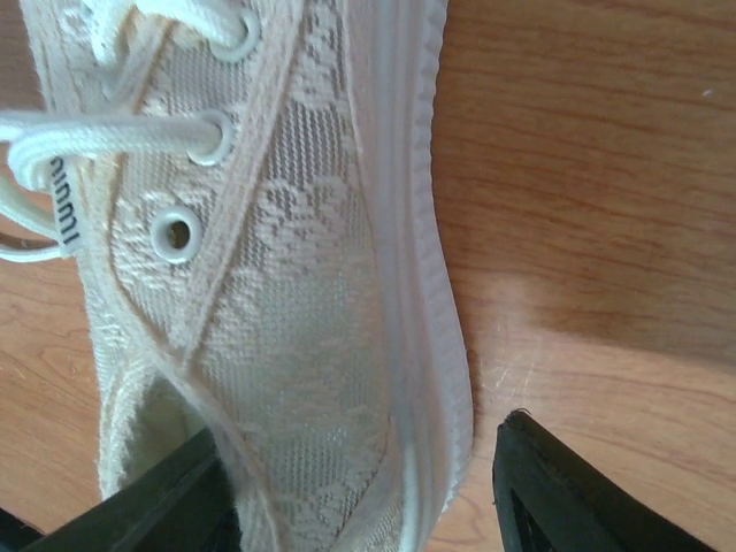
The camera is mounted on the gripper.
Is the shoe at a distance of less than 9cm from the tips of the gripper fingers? yes
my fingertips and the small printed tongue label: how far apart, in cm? 7.5cm
